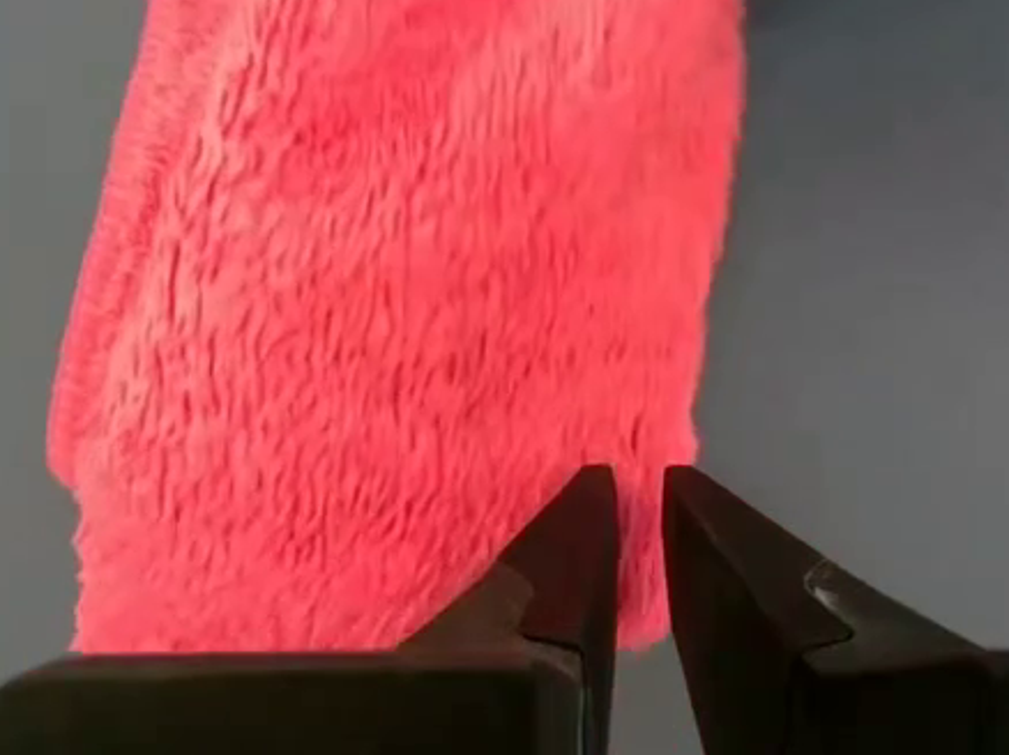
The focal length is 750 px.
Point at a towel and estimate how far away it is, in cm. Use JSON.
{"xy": [385, 330], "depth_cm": 10.3}
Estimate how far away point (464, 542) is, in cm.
10.2
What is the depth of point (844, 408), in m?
0.14
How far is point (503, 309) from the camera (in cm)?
10.5
